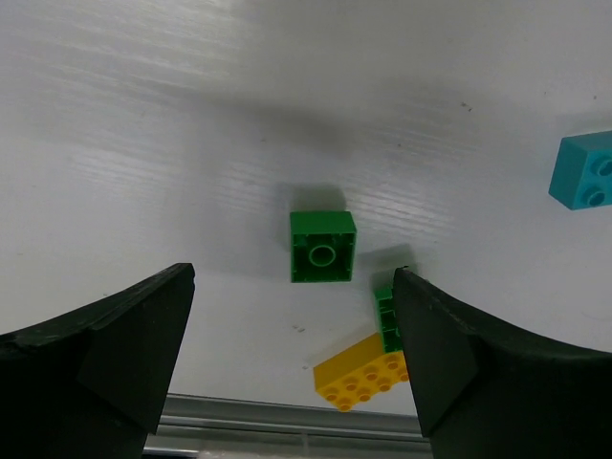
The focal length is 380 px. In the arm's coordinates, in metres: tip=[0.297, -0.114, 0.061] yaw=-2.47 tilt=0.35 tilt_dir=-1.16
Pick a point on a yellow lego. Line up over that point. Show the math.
Yellow lego: at (361, 372)
Spot straight below the gripper: (286, 225)
Error right in the picture ≈ 0.047 m
Error up in the picture ≈ -0.111 m
Picture right, in the arm's axes = (cos(yaw), sin(yaw)) = (cos(-2.47), sin(-2.47)) = (-0.783, -0.622)
Picture up, in the arm's axes = (-sin(yaw), cos(yaw)) = (0.622, -0.783)
Move = error right × picture right + error up × picture up = 0.047 × (-0.783, -0.622) + (-0.111) × (0.622, -0.783) = (-0.106, 0.058) m
Goal = tip + move = (0.297, -0.114) + (-0.106, 0.058) = (0.191, -0.056) m
Length of the move = √((-0.106)² + 0.058²) = 0.121 m
Lined up to begin with (within 0.02 m)? 0.121 ≥ 0.02, so no
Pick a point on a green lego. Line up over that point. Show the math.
Green lego: at (323, 236)
Spot straight below the gripper: (286, 225)
Error right in the picture ≈ 0.018 m
Error up in the picture ≈ -0.007 m
Picture right, in the arm's axes = (cos(yaw), sin(yaw)) = (cos(-2.47), sin(-2.47)) = (-0.783, -0.622)
Picture up, in the arm's axes = (-sin(yaw), cos(yaw)) = (0.622, -0.783)
Move = error right × picture right + error up × picture up = 0.018 × (-0.783, -0.622) + (-0.007) × (0.622, -0.783) = (-0.018, -0.006) m
Goal = tip + move = (0.297, -0.114) + (-0.018, -0.006) = (0.279, -0.120) m
Length of the move = √((-0.018)² + (-0.006)²) = 0.019 m
Lined up to begin with (within 0.02 m)? 0.019 < 0.02, so yes
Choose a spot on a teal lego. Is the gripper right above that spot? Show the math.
Teal lego: at (580, 184)
Spot straight below the gripper: (286, 225)
Error right in the picture ≈ 0.141 m
Error up in the picture ≈ 0.020 m
Picture right, in the arm's axes = (cos(yaw), sin(yaw)) = (cos(-2.47), sin(-2.47)) = (-0.783, -0.622)
Picture up, in the arm's axes = (-sin(yaw), cos(yaw)) = (0.622, -0.783)
Move = error right × picture right + error up × picture up = 0.141 × (-0.783, -0.622) + 0.020 × (0.622, -0.783) = (-0.098, -0.103) m
Goal = tip + move = (0.297, -0.114) + (-0.098, -0.103) = (0.199, -0.217) m
Length of the move = √((-0.098)² + (-0.103)²) = 0.142 m
Lined up (within 0.02 m)? 0.142 ≥ 0.02, so no
